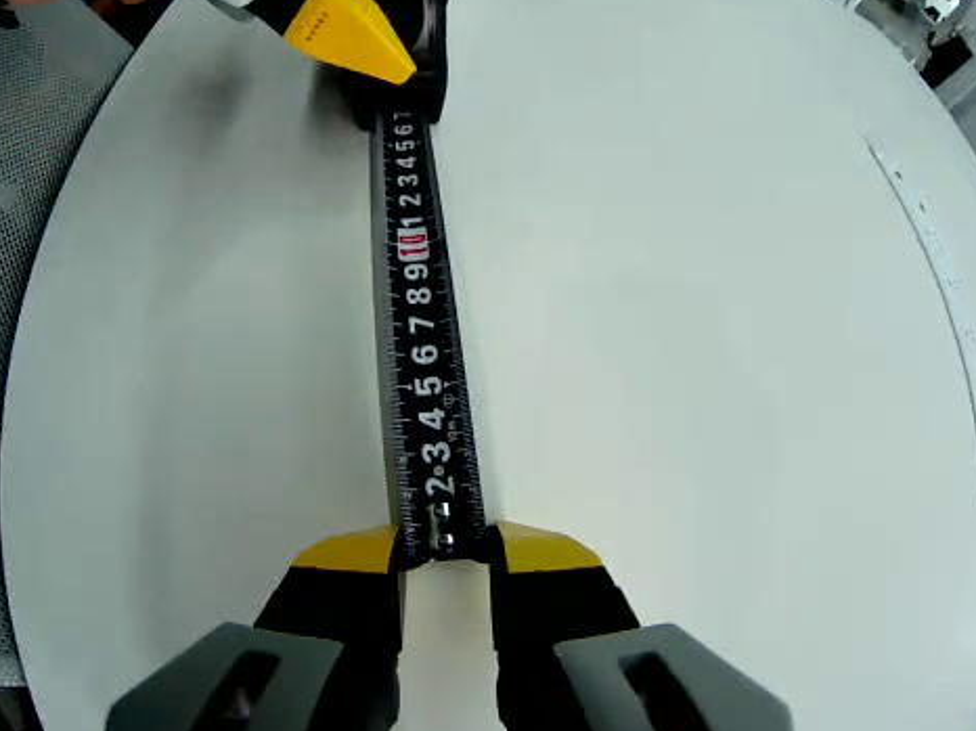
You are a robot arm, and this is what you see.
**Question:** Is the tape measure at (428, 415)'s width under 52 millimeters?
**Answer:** yep

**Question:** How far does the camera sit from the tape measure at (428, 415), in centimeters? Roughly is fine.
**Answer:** About 13 centimeters.

